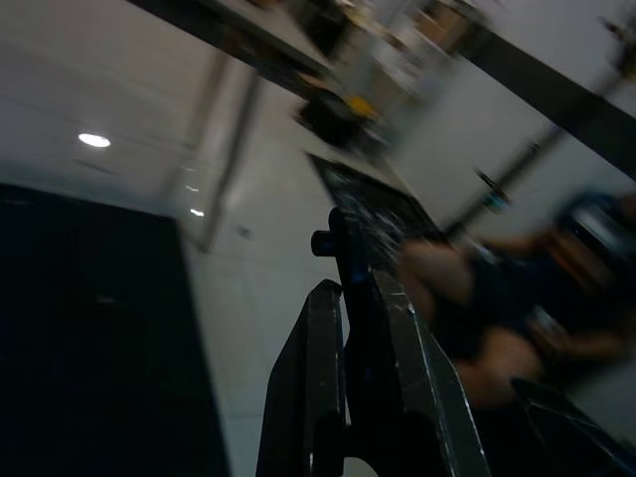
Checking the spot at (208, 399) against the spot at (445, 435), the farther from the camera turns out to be the spot at (208, 399).
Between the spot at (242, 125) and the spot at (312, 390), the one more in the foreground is the spot at (312, 390).
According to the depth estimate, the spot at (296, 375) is 2.9 in from the camera.
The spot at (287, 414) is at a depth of 2.7 in.
